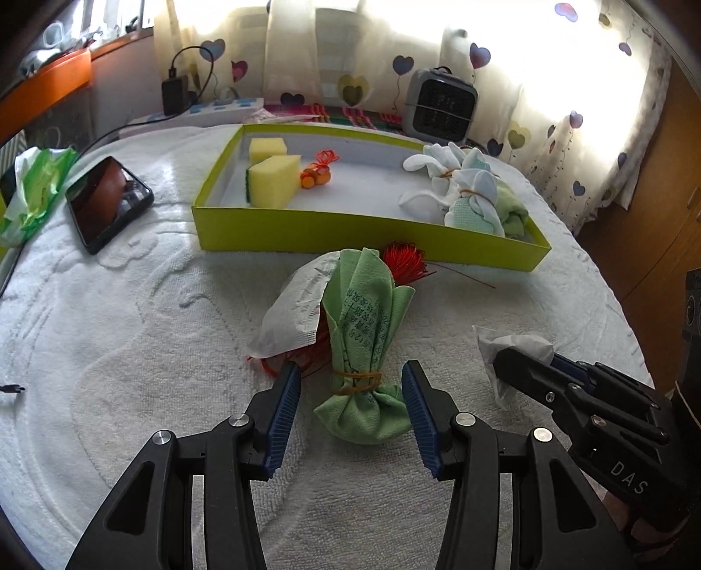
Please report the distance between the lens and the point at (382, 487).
3.9 inches

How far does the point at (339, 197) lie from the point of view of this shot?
8.2 inches

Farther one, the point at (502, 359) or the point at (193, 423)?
The point at (502, 359)

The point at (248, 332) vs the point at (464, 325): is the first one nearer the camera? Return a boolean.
True

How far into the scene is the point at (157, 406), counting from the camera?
3.9 inches

